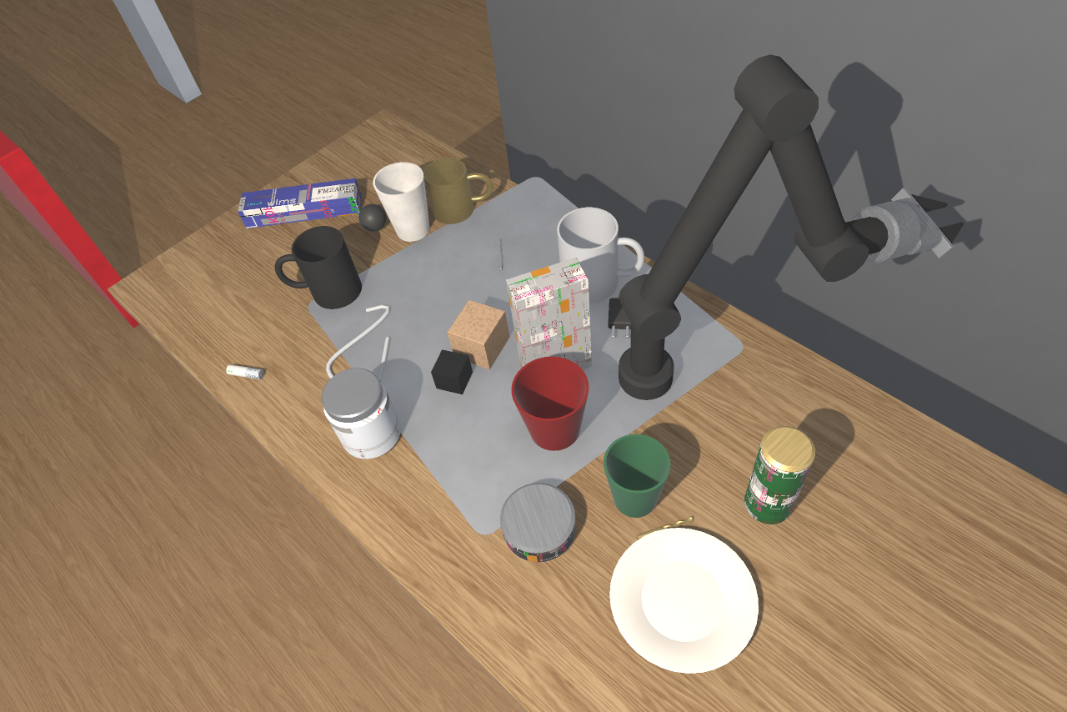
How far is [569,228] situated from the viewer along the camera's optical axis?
104.9 centimetres

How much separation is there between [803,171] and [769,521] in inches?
15.04

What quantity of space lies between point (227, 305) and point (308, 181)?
0.28m

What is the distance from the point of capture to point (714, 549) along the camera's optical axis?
0.83 metres

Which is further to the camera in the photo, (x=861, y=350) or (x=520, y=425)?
(x=861, y=350)

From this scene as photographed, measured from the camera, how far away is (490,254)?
45.09 inches

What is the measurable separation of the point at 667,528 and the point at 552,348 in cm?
25.9

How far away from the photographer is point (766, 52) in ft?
3.59

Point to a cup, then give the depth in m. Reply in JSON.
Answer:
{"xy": [551, 399], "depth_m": 0.955}

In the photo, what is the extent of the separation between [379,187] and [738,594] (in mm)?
752

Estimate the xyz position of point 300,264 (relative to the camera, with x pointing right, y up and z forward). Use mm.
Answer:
(-322, 126, 1041)

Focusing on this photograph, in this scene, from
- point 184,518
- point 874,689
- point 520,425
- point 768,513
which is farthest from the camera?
point 184,518

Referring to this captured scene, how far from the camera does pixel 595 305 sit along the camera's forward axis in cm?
106.7

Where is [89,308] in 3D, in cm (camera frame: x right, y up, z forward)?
(-139.8, 14.8, 237.4)

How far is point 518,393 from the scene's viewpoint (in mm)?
902

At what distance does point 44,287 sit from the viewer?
8.041 ft

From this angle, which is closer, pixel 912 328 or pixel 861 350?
pixel 912 328

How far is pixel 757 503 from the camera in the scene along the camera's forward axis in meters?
0.83
